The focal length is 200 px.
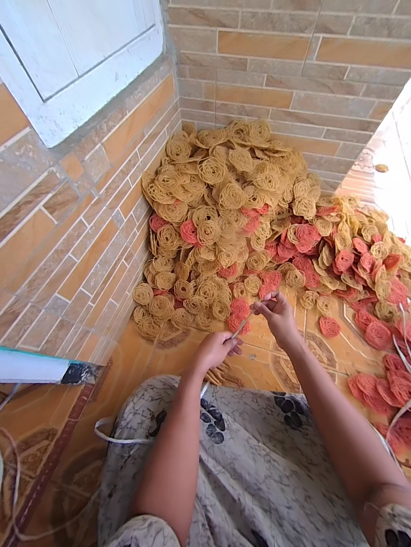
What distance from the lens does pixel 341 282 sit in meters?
0.617

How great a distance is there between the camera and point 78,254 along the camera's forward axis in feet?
1.130

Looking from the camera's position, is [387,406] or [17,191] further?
[387,406]

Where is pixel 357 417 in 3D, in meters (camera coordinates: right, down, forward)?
(0.251, 0.237, 0.329)

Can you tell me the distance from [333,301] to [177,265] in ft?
1.569

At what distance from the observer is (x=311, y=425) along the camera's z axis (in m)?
0.386

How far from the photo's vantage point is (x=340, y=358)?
53.3 centimetres

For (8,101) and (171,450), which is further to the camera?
(171,450)

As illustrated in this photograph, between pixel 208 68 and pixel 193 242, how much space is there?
0.415 m

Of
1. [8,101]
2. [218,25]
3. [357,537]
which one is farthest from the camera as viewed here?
[218,25]

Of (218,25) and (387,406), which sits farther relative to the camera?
(387,406)

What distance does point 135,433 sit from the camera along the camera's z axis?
1.167ft

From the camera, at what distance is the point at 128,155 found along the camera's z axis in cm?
40.2

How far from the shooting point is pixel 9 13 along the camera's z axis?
203 mm

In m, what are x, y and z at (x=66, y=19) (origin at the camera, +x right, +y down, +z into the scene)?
(-0.177, -0.324, 0.255)

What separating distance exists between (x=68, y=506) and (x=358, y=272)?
89.9cm

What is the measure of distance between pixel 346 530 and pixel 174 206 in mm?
644

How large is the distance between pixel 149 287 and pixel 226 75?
57.1 centimetres

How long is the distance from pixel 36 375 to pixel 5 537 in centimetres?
32.1

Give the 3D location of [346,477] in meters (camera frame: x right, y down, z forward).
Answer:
(0.215, 0.312, 0.304)

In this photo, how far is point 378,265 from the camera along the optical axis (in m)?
0.590

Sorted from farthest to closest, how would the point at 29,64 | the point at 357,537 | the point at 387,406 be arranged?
the point at 387,406 → the point at 357,537 → the point at 29,64

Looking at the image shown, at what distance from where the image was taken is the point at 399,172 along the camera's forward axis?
97.1 cm
